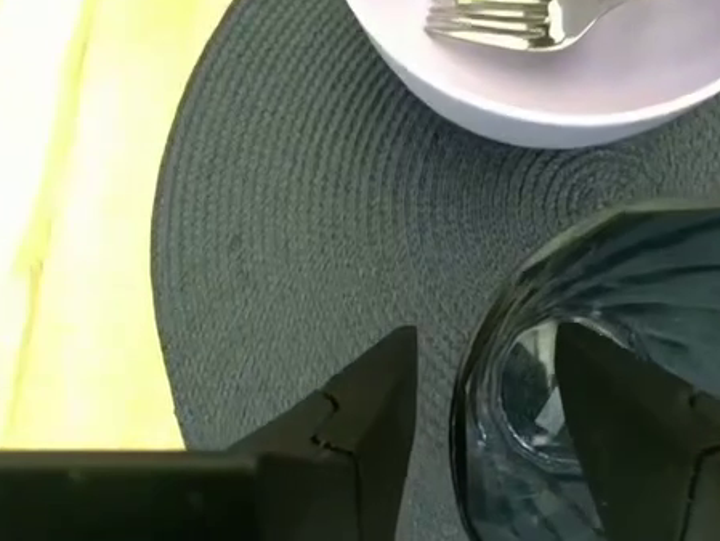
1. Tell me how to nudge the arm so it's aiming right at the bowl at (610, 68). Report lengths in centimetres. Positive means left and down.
-6, -5
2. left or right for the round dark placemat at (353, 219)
left
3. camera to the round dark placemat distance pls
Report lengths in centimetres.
21
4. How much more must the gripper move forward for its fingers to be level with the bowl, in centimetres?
12
